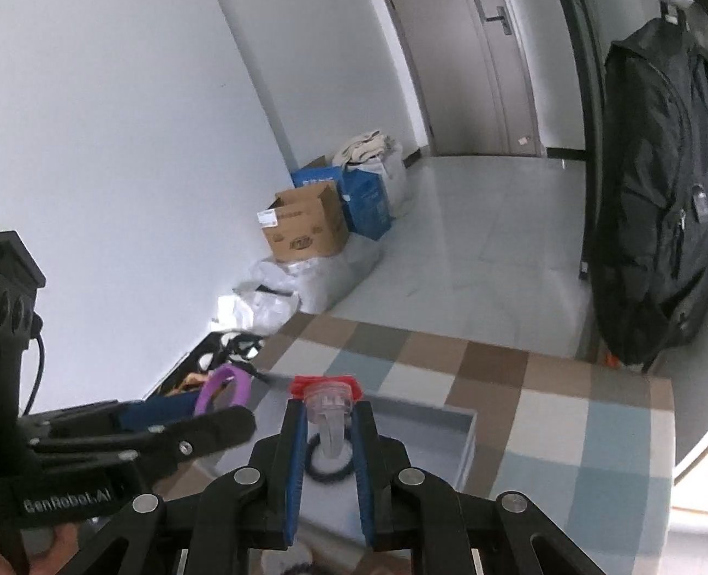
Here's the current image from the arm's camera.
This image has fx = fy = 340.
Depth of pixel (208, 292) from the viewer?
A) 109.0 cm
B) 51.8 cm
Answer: A
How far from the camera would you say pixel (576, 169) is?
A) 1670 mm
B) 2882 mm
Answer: A
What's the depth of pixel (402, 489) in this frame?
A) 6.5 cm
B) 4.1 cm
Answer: A
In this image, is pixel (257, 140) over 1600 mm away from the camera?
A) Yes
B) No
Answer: B
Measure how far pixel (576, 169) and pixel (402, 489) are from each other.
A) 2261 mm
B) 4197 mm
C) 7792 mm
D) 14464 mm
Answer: A
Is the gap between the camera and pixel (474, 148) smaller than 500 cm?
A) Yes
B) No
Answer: A
